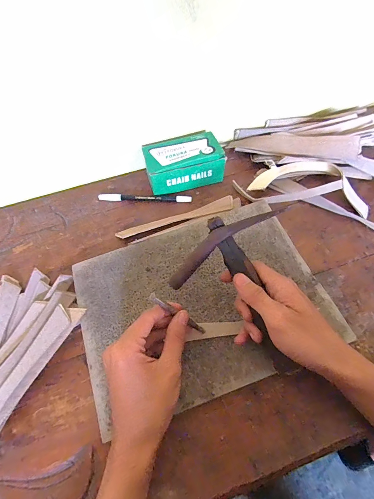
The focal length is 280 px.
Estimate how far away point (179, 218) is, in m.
0.411
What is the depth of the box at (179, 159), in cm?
44.6
